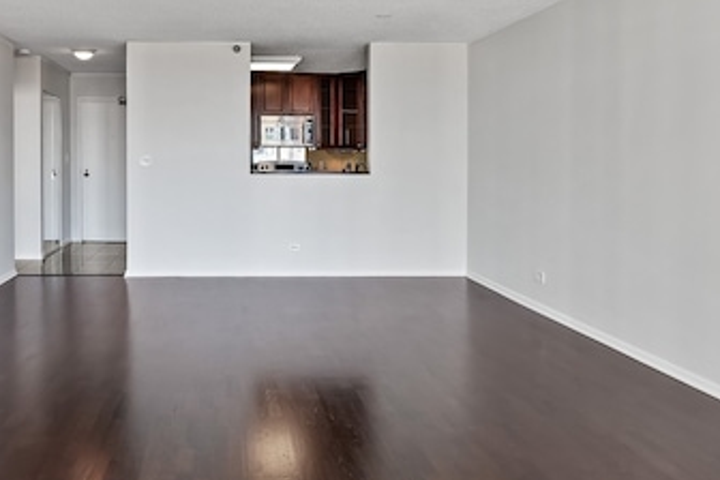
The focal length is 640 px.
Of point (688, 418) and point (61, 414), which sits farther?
point (688, 418)

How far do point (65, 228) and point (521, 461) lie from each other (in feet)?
24.5

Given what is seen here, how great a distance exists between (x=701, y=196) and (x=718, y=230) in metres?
0.22

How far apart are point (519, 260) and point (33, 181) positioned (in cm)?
564

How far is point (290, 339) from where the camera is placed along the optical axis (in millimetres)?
4636

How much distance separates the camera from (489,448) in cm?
309

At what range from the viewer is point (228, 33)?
6076mm

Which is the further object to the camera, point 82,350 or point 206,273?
point 206,273

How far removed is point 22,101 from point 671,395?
23.2 ft

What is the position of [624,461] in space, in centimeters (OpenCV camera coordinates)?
(107, 91, 309)

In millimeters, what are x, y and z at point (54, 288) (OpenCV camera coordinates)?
(-3002, 488, 5942)

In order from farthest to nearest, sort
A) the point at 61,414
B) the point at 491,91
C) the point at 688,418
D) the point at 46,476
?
the point at 491,91
the point at 688,418
the point at 61,414
the point at 46,476

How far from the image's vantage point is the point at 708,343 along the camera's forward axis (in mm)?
4093

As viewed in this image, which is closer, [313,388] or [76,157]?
[313,388]

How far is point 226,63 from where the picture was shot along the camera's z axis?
6589 millimetres

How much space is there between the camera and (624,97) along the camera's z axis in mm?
4681

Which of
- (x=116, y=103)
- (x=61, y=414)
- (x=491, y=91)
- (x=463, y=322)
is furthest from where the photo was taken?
(x=116, y=103)

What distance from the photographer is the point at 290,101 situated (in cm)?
921

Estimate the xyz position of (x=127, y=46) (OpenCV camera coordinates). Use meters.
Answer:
(-2.46, -2.06, 6.36)

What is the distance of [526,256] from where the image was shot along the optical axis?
6149 mm

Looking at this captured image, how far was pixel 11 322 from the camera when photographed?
4.66 meters

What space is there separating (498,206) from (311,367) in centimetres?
326

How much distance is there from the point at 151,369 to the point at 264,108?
5995 millimetres
